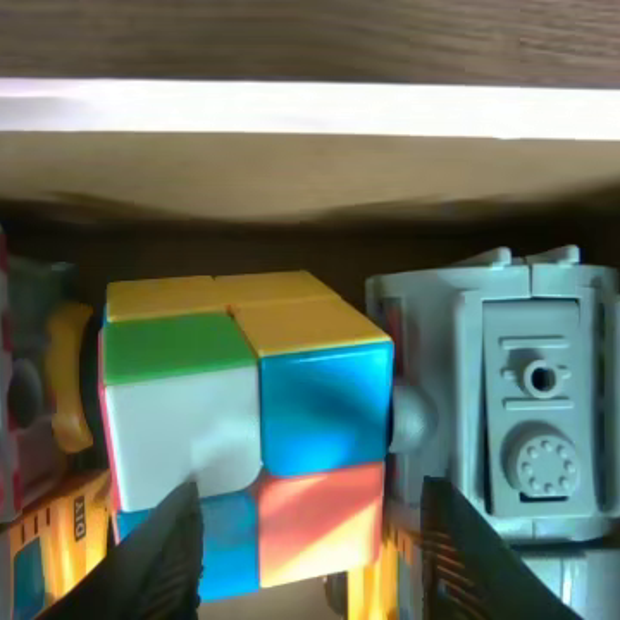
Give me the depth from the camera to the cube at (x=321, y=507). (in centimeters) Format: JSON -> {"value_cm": 10.8}
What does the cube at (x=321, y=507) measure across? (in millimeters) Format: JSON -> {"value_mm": 24}
